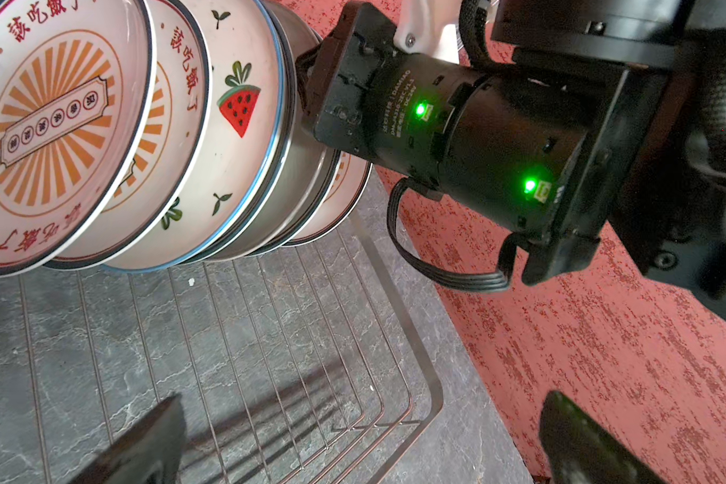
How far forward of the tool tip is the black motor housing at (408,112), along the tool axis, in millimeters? ~104mm
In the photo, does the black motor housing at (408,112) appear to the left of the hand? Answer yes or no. no
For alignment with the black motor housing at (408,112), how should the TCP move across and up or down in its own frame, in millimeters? 21mm right; 50mm up
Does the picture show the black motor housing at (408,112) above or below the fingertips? above
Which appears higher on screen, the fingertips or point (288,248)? point (288,248)
